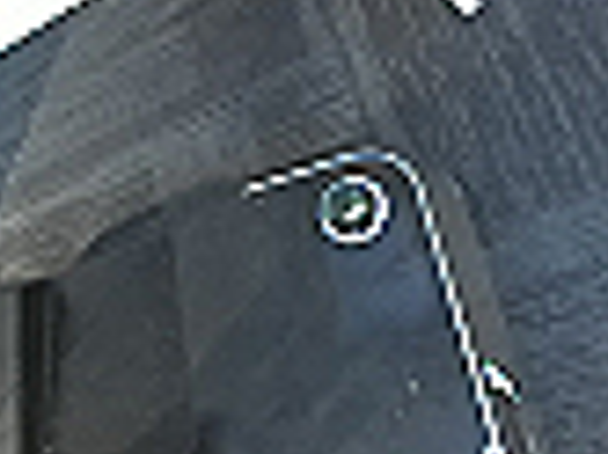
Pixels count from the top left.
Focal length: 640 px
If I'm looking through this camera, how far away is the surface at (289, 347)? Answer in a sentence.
In this image, the depth of the surface at (289, 347) is roughly 50.2 cm.

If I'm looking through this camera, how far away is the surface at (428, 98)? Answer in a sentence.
In this image, the depth of the surface at (428, 98) is roughly 81.0 cm.

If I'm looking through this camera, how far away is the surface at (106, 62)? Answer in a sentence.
In this image, the depth of the surface at (106, 62) is roughly 99.9 cm.

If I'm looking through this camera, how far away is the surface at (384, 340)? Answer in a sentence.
In this image, the depth of the surface at (384, 340) is roughly 47.6 cm.

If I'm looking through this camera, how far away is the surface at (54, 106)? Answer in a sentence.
In this image, the depth of the surface at (54, 106) is roughly 101.6 cm.

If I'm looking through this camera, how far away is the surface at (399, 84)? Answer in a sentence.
In this image, the depth of the surface at (399, 84) is roughly 82.7 cm.

